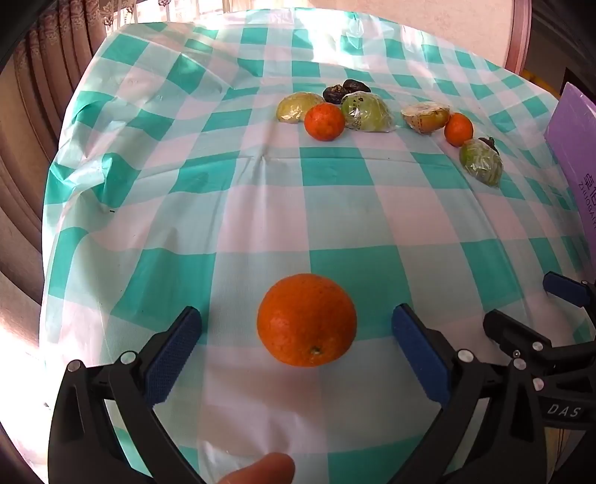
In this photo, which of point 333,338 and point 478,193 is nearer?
point 333,338

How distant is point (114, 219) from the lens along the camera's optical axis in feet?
0.503

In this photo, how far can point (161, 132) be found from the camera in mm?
235

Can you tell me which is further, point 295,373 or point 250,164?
point 250,164

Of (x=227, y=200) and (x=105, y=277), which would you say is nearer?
(x=105, y=277)

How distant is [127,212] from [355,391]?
0.698ft

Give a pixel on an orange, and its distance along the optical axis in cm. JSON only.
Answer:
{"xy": [306, 320], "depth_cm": 8.6}

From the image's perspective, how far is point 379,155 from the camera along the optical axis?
0.196 m

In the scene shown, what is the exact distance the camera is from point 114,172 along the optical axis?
16.9cm

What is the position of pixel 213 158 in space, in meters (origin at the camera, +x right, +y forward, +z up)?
(-0.078, 0.195, 0.081)

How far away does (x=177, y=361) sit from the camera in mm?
79

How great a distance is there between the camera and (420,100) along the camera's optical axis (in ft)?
1.050

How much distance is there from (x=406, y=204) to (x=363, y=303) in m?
0.089

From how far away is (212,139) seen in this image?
0.713ft

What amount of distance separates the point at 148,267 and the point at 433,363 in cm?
15.6

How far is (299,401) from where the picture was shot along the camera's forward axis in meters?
0.090

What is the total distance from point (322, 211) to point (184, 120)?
0.251 meters

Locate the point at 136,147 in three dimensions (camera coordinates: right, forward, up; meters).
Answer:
(-0.183, 0.197, 0.110)
